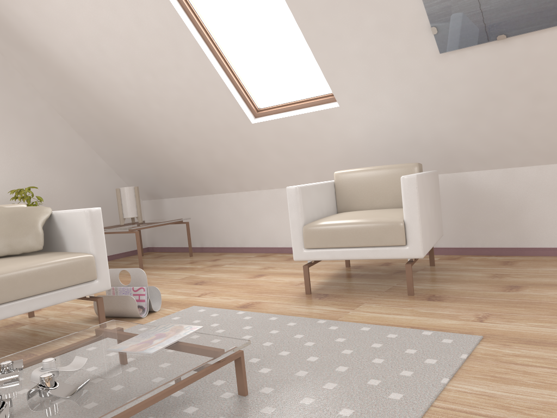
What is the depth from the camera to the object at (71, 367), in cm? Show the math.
Opposite edges: (30, 377), (87, 360)
Physical span across the line of sight ≈ 17.2 cm
Span in pixels = √((87 - 30)² + (377 - 360)²) = 59 px
Focal length ≈ 480 px
Depth = focal length · physical span / span in pixels = 480 · 17.2 / 59 = 139.9 cm
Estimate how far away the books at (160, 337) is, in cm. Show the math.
Opposite edges: (108, 350), (201, 326)
Physical span across the line of sight ≈ 33.0 cm
Span in pixels = √((201 - 108)² + (350 - 326)²) = 96 px
Depth = focal length · physical span / span in pixels = 480 · 33.0 / 96 = 165.0 cm
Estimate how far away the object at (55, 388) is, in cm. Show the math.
Opposite edges: (27, 399), (89, 379)
Physical span across the line of sight ≈ 17.1 cm
Span in pixels = √((89 - 27)² + (399 - 379)²) = 65 px
Depth = focal length · physical span / span in pixels = 480 · 17.1 / 65 = 126.3 cm
